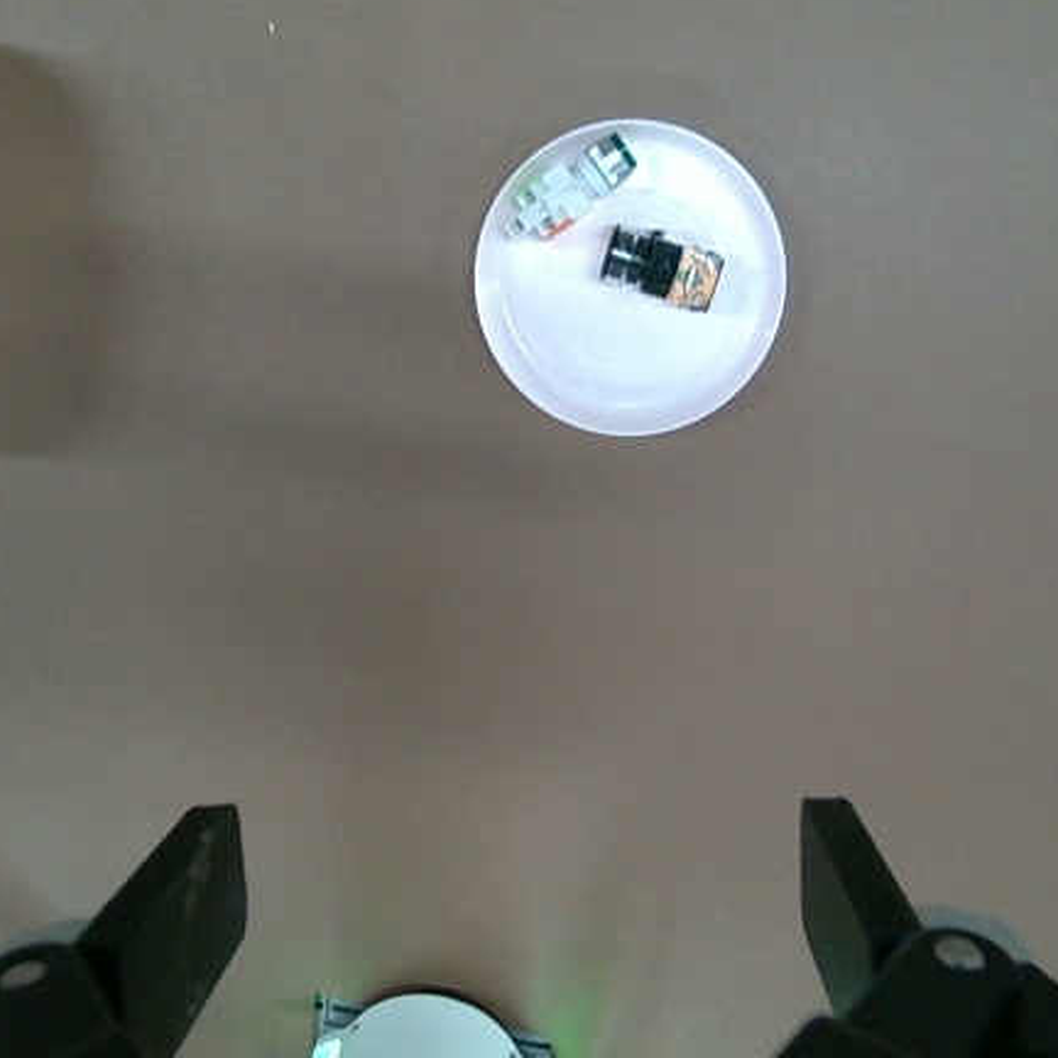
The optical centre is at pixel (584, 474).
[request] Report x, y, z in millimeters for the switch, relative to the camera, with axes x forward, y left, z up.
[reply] (548, -47, 120)
